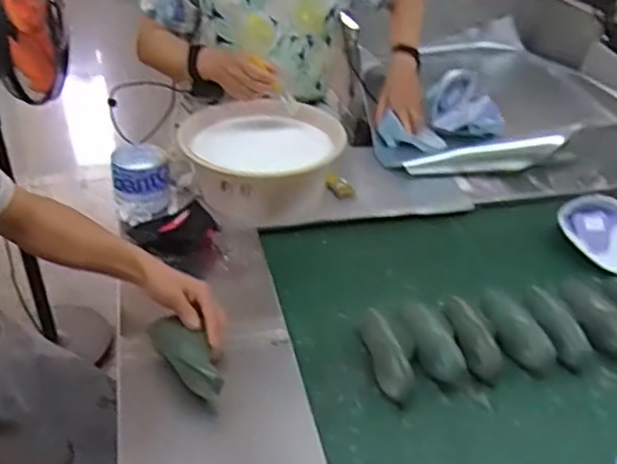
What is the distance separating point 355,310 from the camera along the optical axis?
104.5 centimetres

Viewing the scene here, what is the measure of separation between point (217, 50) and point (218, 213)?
0.996ft

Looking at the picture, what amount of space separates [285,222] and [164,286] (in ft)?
1.17

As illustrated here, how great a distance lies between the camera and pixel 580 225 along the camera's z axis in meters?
1.19

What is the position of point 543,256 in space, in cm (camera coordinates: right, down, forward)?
(42.8, 4.5, 117.3)

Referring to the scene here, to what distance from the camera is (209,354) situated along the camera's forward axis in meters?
0.88

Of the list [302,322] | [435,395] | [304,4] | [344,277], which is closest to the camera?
[435,395]

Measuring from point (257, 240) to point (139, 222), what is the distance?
0.702ft

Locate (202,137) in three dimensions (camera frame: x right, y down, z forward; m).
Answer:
(-0.203, -0.181, 1.233)

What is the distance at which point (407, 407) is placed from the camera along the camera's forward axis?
0.88m

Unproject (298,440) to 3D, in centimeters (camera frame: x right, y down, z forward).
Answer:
(-1.2, 25.6, 79.3)

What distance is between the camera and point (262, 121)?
1262mm

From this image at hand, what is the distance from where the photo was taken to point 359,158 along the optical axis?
138.0 cm

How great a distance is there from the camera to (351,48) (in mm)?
1484

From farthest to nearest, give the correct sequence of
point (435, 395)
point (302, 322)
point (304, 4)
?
1. point (304, 4)
2. point (302, 322)
3. point (435, 395)

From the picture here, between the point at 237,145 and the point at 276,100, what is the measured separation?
13.7 cm

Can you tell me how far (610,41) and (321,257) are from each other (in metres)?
1.12

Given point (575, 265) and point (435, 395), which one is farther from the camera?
point (575, 265)

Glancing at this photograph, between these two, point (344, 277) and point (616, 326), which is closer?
point (616, 326)

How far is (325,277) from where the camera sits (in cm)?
110.6

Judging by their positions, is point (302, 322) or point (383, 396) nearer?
point (383, 396)

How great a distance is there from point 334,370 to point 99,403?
1.169 ft

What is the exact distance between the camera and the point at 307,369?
929mm
